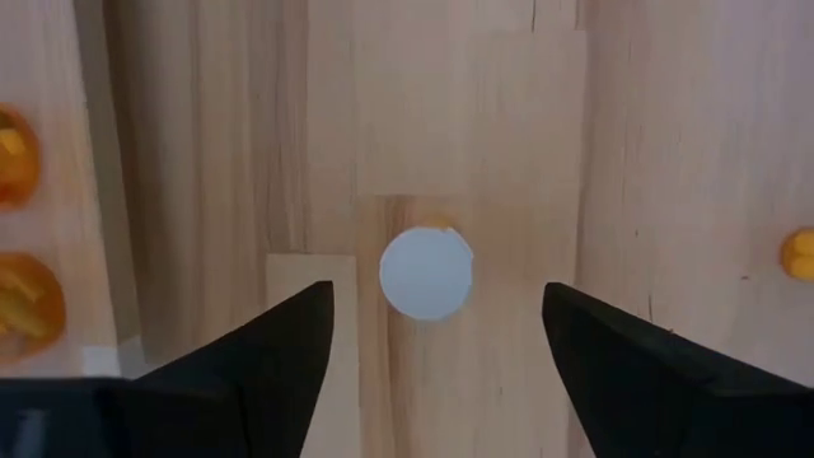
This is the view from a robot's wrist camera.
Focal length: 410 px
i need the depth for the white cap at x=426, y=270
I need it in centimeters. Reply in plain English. The white cap at x=426, y=270 has a depth from the camera of 12 centimeters.
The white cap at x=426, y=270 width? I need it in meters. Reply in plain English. The white cap at x=426, y=270 has a width of 0.03 meters.
